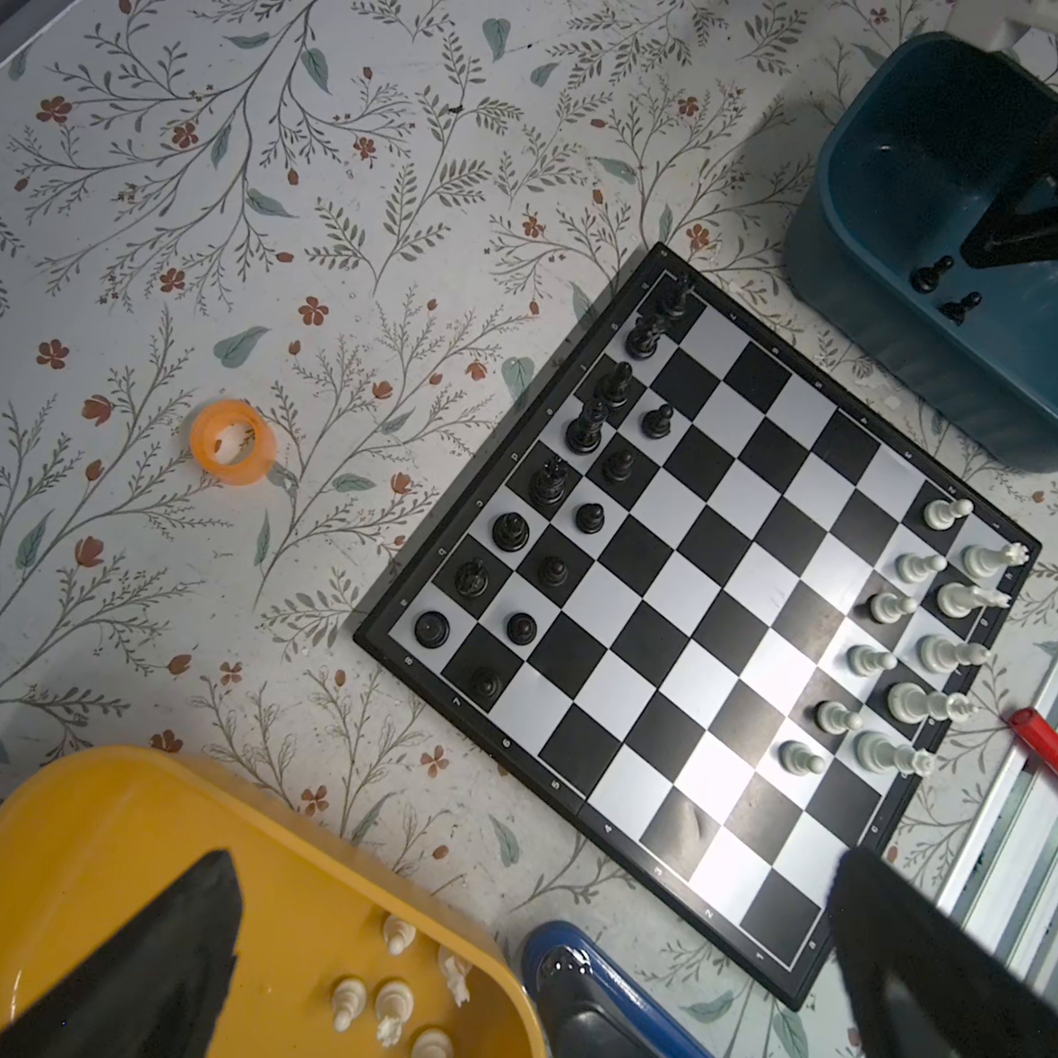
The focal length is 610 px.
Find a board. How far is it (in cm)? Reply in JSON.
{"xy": [704, 618], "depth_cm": 32.8}
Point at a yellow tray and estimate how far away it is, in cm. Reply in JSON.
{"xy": [99, 831], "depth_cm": 29.1}
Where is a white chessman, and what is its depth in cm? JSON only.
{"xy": [984, 562], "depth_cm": 33.8}
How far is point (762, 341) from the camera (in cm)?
36.0
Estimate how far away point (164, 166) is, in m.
0.361
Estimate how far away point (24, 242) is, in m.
0.345
